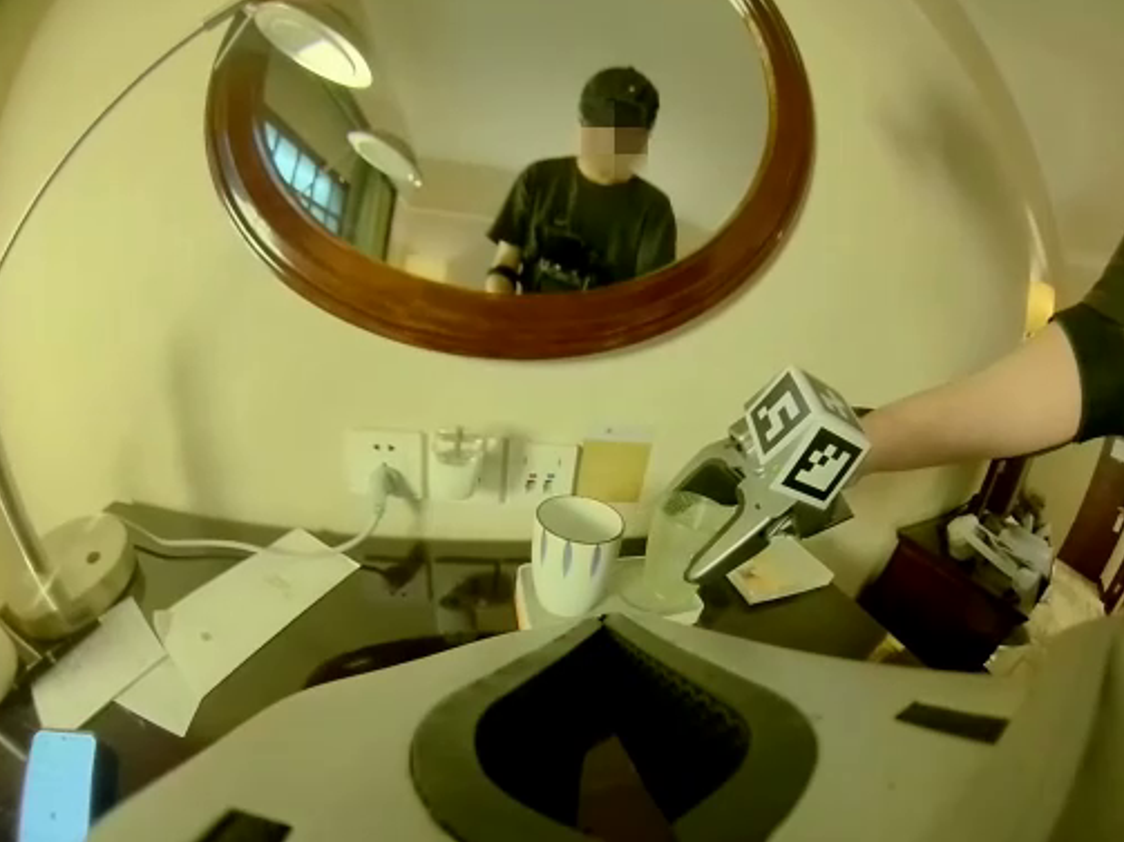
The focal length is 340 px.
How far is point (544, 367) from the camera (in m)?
0.39
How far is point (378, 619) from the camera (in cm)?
27.3
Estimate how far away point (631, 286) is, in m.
0.37
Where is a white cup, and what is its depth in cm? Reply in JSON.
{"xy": [573, 579], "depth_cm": 26.7}
